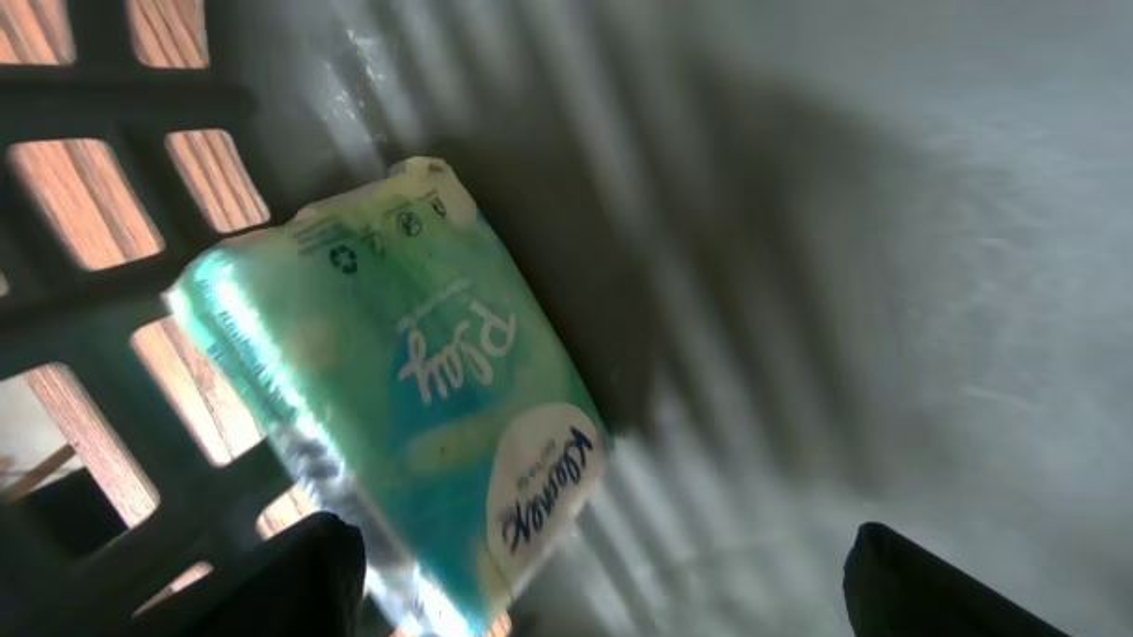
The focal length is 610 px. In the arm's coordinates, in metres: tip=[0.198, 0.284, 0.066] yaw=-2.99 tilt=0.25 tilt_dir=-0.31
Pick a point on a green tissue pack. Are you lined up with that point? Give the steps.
Green tissue pack: pixel (402, 410)
Where the gripper would land: (640, 418)
Error right in the picture ≈ -0.031 m
Error up in the picture ≈ 0.021 m
Picture right, in the arm's axes = (cos(yaw), sin(yaw)) = (cos(-2.99), sin(-2.99)) = (-0.989, -0.151)
Picture up, in the arm's axes = (-sin(yaw), cos(yaw)) = (0.151, -0.989)
Move = error right · picture right + error up · picture up = -0.031 · (-0.989, -0.151) + 0.021 · (0.151, -0.989) = (0.034, -0.016) m
Target = tip + move = (0.198, 0.284) + (0.034, -0.016) = (0.232, 0.268) m
Distance to move = √(0.034² + (-0.016)²) = 0.038 m
Lined up (within 0.02 m)? 0.038 ≥ 0.02, so no
